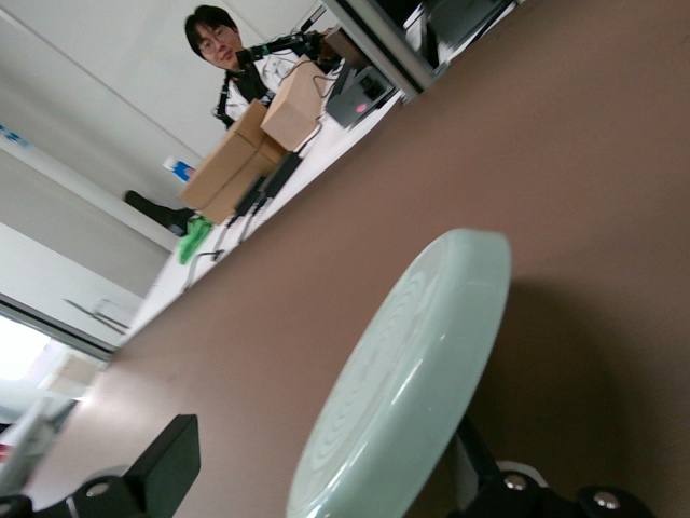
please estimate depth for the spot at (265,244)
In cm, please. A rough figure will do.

Around 70 cm

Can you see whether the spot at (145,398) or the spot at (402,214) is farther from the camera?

The spot at (145,398)

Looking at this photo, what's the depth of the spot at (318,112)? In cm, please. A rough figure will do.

Around 100 cm

